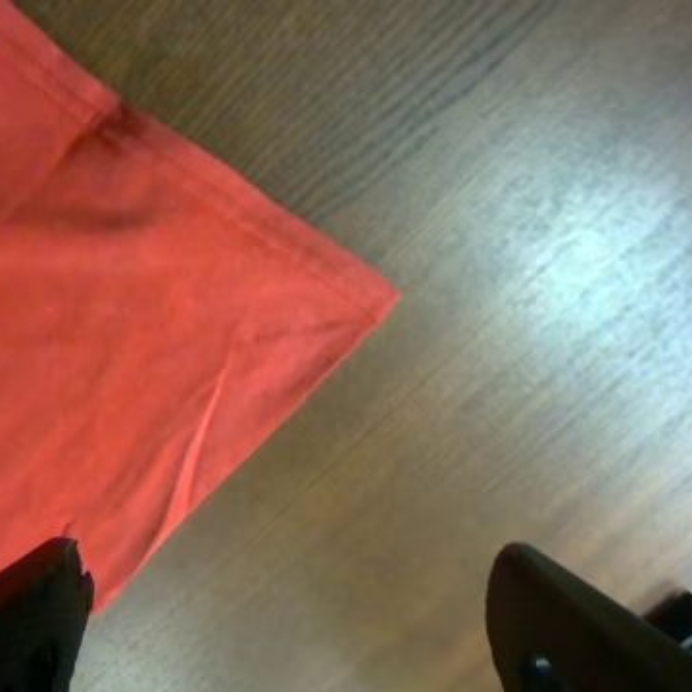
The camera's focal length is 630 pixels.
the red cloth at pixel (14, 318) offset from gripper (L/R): Left 3.9 in.
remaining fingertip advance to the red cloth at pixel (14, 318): 5.3 in.
